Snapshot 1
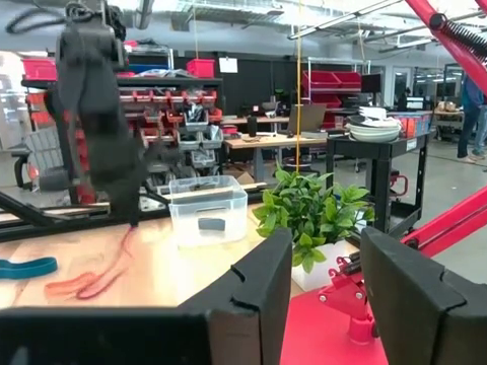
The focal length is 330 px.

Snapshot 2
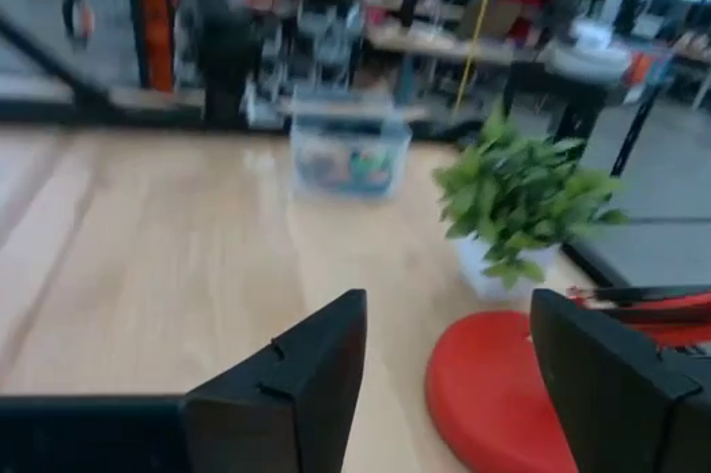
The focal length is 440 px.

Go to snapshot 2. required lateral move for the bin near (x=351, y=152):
Left.
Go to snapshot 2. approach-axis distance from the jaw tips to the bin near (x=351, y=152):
41.3 cm.
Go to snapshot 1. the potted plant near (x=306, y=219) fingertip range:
28.7 cm.
